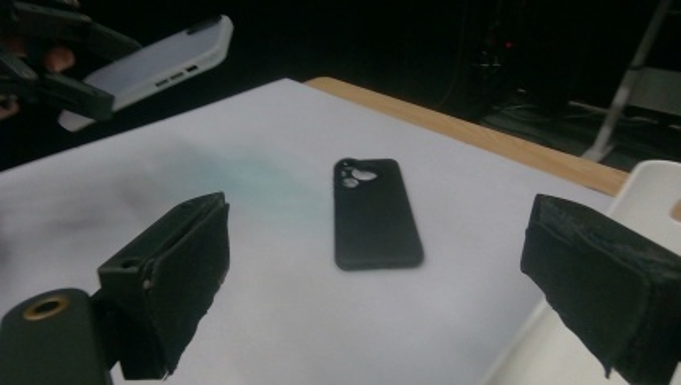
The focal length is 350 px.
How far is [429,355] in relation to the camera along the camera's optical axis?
23.7 cm

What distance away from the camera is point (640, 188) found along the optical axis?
24.3cm

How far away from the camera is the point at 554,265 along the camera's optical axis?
0.267ft

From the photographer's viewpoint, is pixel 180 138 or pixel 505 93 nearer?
pixel 180 138

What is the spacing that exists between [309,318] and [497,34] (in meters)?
1.988

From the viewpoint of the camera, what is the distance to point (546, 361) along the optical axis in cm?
22.6

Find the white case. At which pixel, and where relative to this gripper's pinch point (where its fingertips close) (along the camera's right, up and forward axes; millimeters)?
(159, 68), offset (-141, 97, 142)

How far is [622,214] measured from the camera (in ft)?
0.779

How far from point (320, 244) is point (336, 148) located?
0.582 ft

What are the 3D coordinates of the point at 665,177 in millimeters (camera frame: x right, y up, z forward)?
(227, 10, 241)

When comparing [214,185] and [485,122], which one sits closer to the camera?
[214,185]

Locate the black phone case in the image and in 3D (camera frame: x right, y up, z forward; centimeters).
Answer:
[375,212], at (3.4, -2.1, 34.2)

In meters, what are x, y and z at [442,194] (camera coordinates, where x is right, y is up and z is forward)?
(0.110, -0.004, 0.376)

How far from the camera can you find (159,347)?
0.212 ft

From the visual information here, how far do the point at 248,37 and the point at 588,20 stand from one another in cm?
131.1

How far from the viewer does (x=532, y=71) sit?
183.9 centimetres

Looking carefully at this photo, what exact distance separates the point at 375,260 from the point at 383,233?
0.108ft

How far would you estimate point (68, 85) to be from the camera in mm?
235

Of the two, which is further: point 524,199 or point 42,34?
point 524,199
